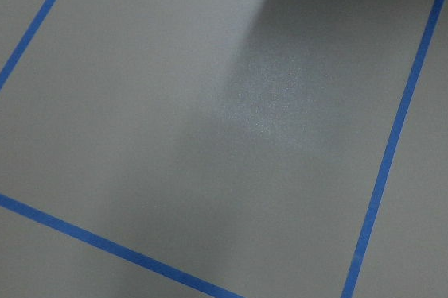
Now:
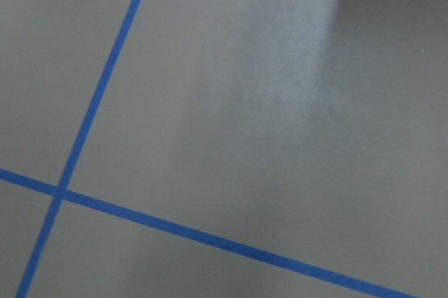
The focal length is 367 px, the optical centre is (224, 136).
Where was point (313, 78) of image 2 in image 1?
[219, 89]
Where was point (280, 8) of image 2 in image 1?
[198, 17]
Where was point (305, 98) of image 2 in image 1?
[208, 108]
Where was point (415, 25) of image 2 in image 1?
[324, 50]
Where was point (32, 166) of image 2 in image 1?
out of view
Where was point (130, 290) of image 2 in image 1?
[2, 279]
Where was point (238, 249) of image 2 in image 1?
[118, 249]
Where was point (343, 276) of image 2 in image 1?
[216, 284]
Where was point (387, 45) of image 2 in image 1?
[294, 67]
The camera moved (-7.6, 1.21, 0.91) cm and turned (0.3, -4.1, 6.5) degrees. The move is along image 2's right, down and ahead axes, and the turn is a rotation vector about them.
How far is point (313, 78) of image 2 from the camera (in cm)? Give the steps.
In image 1: (219, 89)
Lens distortion: small
Corrected for the turn = (219, 89) rotated by (-0.3, 4.1, -6.5) degrees = (240, 90)
Parallax in x = 240 - 313 = -73 px
Pixels from centre = 240 - 224 = 16 px
Depth = (focal length * move right - pixels from centre * move ahead) / parallax = (367 * (-7.6) - 16 * 0.91) / (-73) = (-2789.2 - 14.56) / (-73) = -2803.76 / (-73) = 38.4 cm
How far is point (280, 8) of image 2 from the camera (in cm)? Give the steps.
In image 1: (198, 17)
Lens distortion: small
Corrected for the turn = (198, 17) rotated by (-0.3, 4.1, -6.5) degrees = (211, 22)
Parallax in x = 211 - 280 = -69 px
Pixels from centre = 211 - 224 = -13 px
Depth = (focal length * move right - pixels from centre * move ahead) / parallax = (367 * (-7.6) - (-13) * 0.91) / (-69) = (-2789.2 - (-11.83)) / (-69) = -2777.37 / (-69) = 40.3 cm
